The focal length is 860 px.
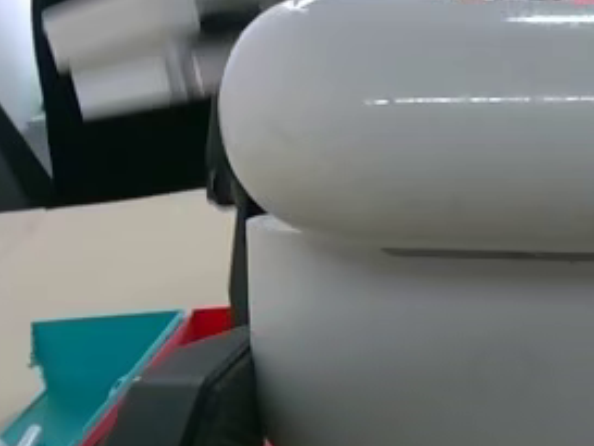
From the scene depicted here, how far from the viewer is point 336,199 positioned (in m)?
0.077

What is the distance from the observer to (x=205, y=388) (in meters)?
0.080

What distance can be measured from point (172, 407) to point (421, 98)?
3.4 cm

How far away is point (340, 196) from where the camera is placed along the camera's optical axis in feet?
0.251

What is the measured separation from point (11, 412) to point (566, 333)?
403 millimetres

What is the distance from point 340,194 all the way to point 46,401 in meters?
0.392

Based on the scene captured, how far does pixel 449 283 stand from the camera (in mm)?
81

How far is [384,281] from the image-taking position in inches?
3.23

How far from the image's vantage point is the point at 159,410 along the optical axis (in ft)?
0.252

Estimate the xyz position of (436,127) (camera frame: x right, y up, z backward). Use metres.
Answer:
(0.012, 0.008, -0.073)

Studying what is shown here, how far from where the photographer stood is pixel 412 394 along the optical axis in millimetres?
83

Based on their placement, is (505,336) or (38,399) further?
(38,399)

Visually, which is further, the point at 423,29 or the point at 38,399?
the point at 38,399

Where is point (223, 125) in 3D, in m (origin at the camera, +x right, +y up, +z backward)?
(-0.007, 0.009, -0.084)

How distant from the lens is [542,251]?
7.7cm

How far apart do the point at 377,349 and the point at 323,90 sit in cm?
2.5

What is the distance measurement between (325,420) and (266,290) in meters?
0.015

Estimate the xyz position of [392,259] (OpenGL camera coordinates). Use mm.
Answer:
(9, -4, -82)

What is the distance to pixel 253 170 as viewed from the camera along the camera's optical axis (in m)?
0.081
